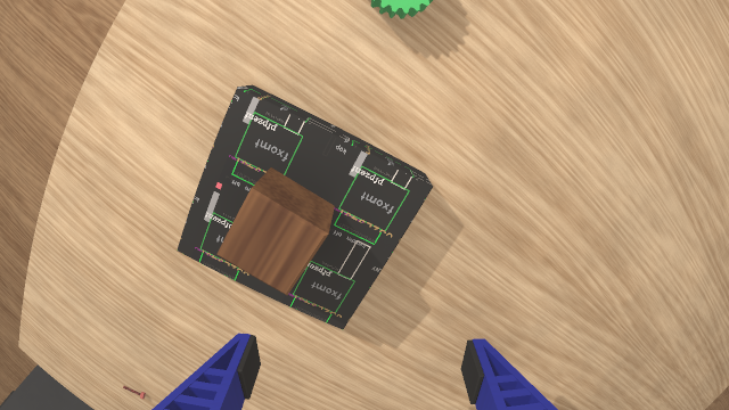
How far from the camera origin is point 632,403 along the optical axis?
30.0 cm

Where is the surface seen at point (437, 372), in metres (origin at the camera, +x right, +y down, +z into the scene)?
(0.057, 0.130, 0.269)

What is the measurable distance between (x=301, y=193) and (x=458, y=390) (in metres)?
0.213

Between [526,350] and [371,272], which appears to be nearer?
[371,272]

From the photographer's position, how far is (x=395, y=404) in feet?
0.922

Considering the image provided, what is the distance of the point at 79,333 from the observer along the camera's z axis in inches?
10.39

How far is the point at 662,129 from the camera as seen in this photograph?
0.204m

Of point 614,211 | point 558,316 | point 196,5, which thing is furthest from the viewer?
point 558,316

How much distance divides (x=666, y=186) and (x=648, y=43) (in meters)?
0.105

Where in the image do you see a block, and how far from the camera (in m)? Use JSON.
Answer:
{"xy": [277, 231], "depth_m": 0.156}

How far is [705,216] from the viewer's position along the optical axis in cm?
22.6

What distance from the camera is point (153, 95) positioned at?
0.199 m

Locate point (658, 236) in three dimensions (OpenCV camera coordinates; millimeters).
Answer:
(229, 24, 231)

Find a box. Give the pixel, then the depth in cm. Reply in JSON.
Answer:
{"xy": [325, 171], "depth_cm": 18.6}

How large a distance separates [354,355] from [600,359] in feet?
0.719

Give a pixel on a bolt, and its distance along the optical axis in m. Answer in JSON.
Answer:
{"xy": [141, 394], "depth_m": 0.280}

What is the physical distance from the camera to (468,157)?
213 millimetres

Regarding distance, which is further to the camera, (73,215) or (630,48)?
(73,215)

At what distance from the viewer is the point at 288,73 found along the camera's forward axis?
0.197 metres

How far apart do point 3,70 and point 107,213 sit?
1225 mm
